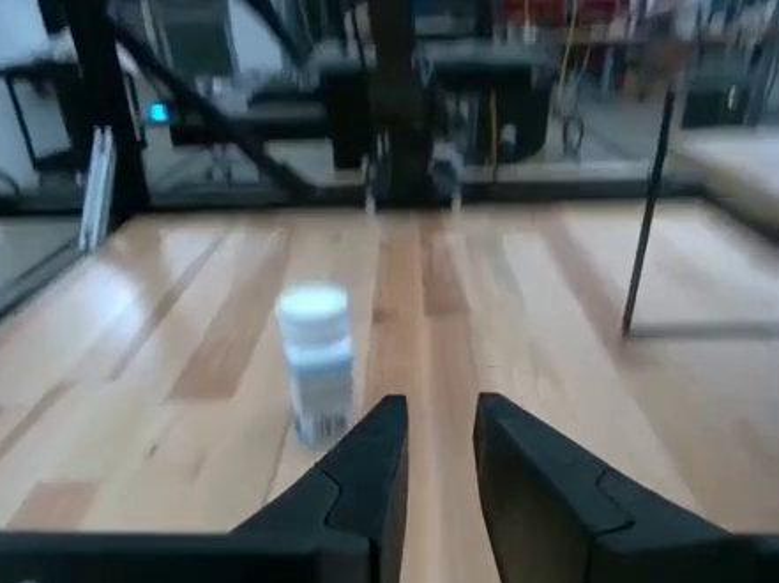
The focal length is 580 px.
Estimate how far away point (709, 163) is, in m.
0.315
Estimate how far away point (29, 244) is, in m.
0.668
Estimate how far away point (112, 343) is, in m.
0.452
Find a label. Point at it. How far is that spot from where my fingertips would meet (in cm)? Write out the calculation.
Where the fingertips would meet: pixel (446, 422), depth ~ 10.9 cm
Label: pixel (320, 387), depth ~ 31.4 cm
Ahead = object depth - fingertip depth = 31.4 - 10.9 = 20.5 cm
Right of the fingertips ~ -4.9 cm
Down from the fingertips ~ 1.6 cm
Distance = sqrt(ahead**2 + right**2 + down**2) = sqrt(20.5**2 + (-4.9)**2 + 1.6**2) = 21.1 cm
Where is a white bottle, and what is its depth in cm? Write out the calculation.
Location: (313, 308)
Edges: (288, 368), (351, 361)
Apparent size = sqrt((351 - 288)**2 + (368 - 361)**2) = 63 px
Actual size ~ 3.4 cm
Depth = focal length * actual size / apparent size = 580 * 3.4 / 63 = 31.3 cm
